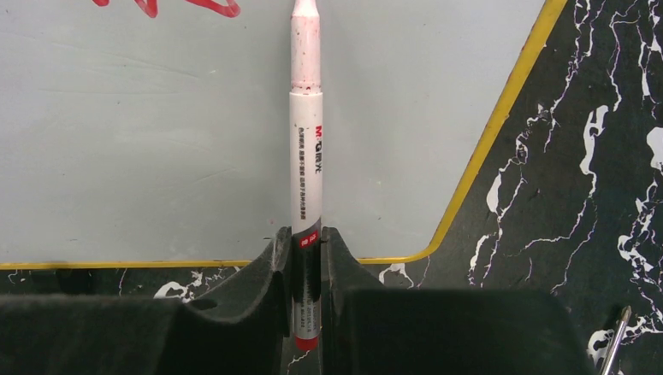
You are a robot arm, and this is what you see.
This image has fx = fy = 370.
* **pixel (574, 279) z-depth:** 10.0 in
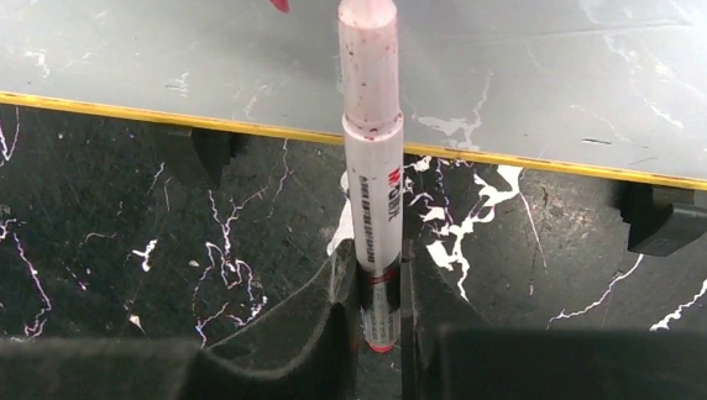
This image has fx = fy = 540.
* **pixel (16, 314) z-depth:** 9.9 in
